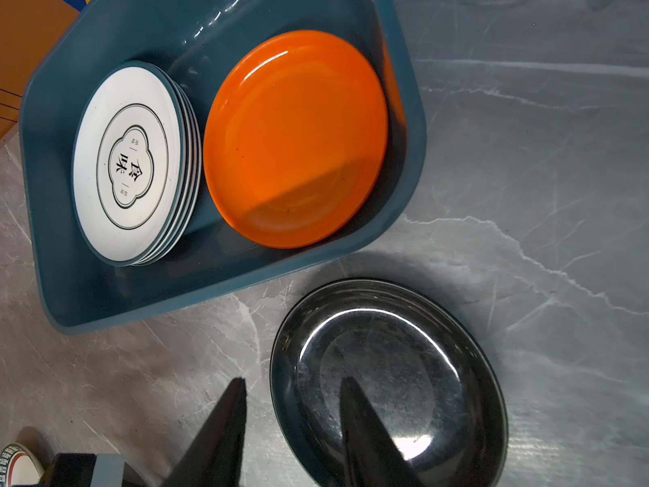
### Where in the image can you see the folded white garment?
The camera can't see the folded white garment from here.

### The spot at [72, 343] or the spot at [310, 313], which one's closer?
The spot at [310, 313]

